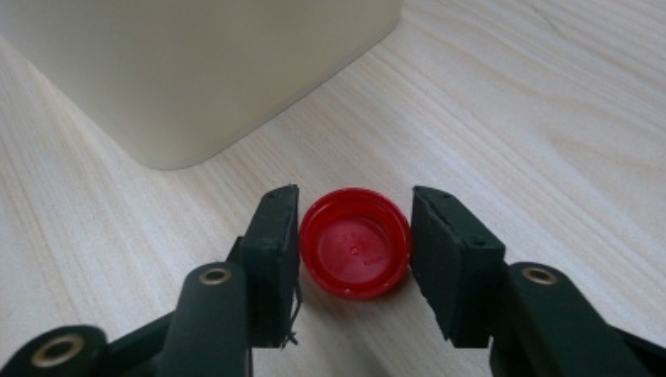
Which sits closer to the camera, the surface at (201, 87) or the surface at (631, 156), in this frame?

The surface at (201, 87)

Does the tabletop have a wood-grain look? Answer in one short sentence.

Yes, it has a wood-grain look.

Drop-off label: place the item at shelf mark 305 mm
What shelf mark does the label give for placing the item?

305 mm

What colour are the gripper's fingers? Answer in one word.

Black

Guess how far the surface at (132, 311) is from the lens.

4 inches

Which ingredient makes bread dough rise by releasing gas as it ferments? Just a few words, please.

Yeast

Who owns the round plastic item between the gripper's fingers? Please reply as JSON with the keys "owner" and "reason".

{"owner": null, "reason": "The photo can't show who owns it."}

